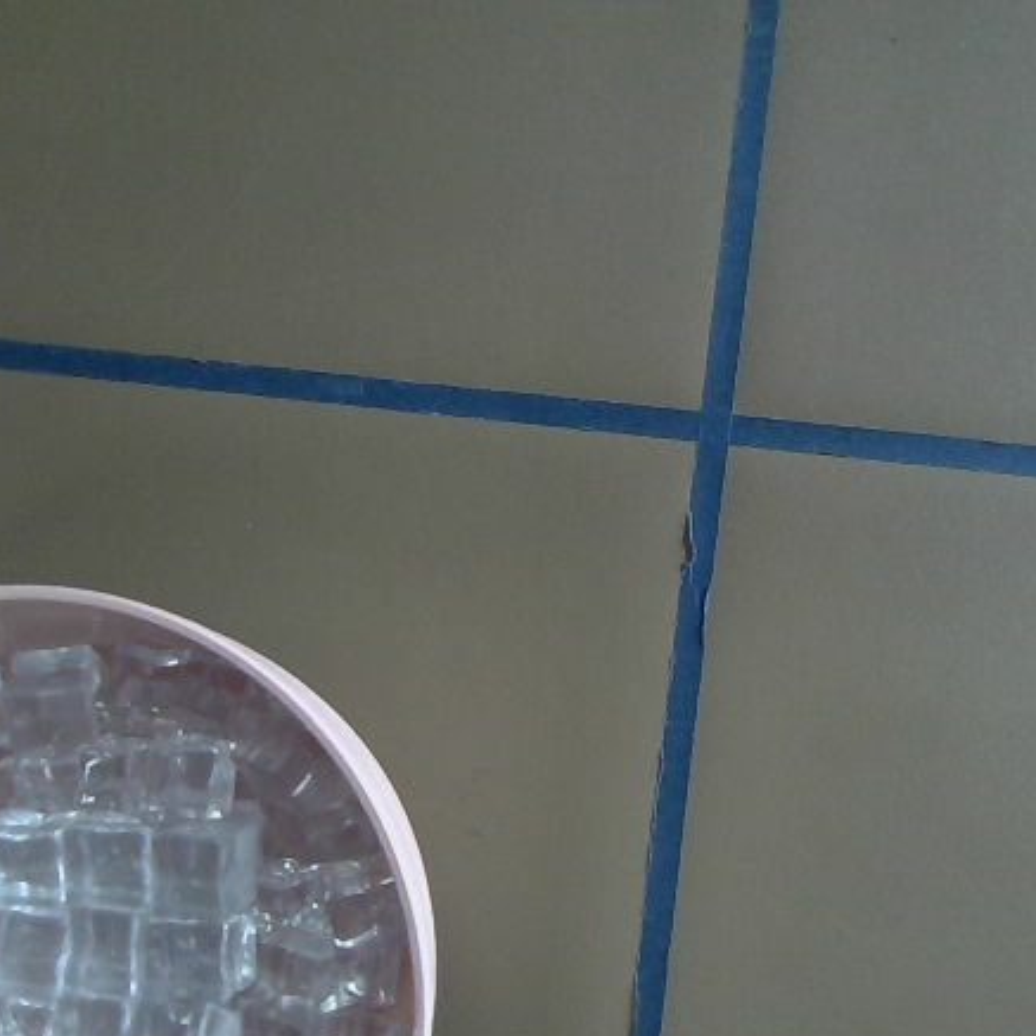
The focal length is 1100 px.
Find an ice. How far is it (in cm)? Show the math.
Position in the image: (15, 852)
Opposite edges: (16, 811), (16, 906)
Size in the image = 906 - 811 = 95 px
Physical size ≈ 2.6 cm
Distance = focal length × physical size / size in the image = 1100 × 2.6 / 95 = 30.1 cm
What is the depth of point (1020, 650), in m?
0.354
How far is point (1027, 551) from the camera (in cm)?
35.4
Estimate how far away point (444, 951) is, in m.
0.359
